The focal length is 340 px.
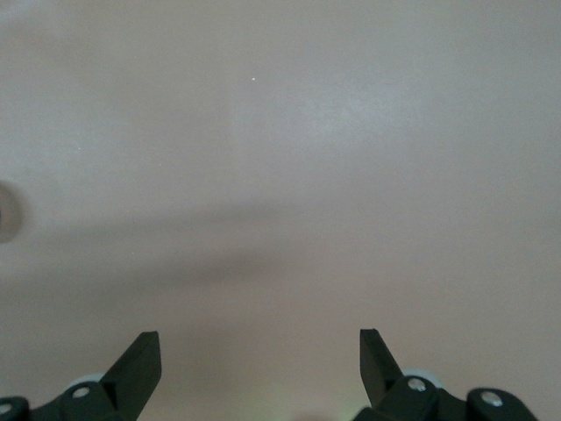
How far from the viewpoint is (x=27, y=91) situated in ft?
1.97

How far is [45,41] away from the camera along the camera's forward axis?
586mm

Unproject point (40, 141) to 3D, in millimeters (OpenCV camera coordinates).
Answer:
(-443, -129, 616)

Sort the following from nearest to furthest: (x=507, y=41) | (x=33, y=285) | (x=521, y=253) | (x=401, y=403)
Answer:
1. (x=401, y=403)
2. (x=507, y=41)
3. (x=521, y=253)
4. (x=33, y=285)

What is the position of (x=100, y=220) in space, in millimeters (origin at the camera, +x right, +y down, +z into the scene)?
(-344, 16, 636)

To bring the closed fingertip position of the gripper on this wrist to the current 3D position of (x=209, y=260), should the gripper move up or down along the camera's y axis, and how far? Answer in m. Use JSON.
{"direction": "down", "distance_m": 0.031}

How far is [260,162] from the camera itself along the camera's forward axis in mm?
608

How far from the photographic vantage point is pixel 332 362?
66.5 centimetres

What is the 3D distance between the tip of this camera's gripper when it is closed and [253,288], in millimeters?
492

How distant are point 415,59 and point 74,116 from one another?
0.61 meters

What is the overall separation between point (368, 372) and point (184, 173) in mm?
535

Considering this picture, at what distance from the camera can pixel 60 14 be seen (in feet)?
1.90

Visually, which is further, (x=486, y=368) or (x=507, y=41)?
(x=486, y=368)

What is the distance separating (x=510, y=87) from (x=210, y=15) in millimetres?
525

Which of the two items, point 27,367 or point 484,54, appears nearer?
point 484,54

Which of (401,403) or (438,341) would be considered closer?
(401,403)

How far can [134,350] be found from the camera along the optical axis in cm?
14.6

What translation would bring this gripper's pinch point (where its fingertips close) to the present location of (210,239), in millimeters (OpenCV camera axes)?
(-123, -7, 471)

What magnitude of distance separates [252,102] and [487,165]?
0.43m

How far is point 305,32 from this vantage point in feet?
1.87

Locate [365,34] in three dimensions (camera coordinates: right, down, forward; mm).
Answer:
(140, -299, 568)

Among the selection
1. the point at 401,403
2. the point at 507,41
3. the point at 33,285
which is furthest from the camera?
the point at 33,285

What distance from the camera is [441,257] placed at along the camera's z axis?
62.5cm

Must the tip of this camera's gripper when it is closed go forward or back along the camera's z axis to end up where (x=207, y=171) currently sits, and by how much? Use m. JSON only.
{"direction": "forward", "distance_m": 0.450}

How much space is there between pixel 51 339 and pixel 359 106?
75.2 centimetres

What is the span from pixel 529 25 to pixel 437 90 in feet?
0.57

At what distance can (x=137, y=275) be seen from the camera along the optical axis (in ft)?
2.14
